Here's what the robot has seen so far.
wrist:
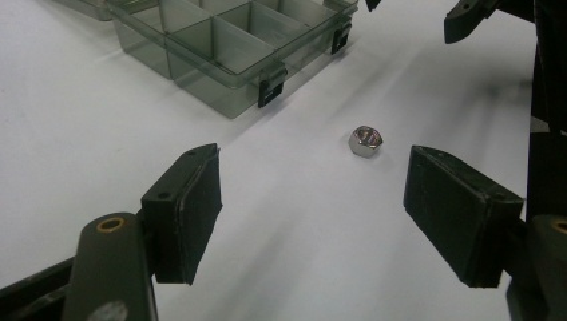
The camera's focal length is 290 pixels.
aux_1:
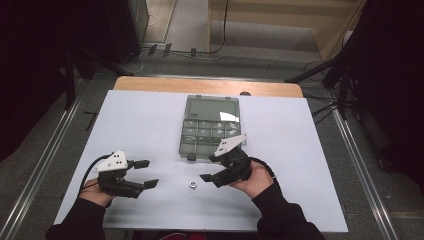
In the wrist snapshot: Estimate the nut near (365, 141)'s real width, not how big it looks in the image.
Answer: approx. 24 millimetres
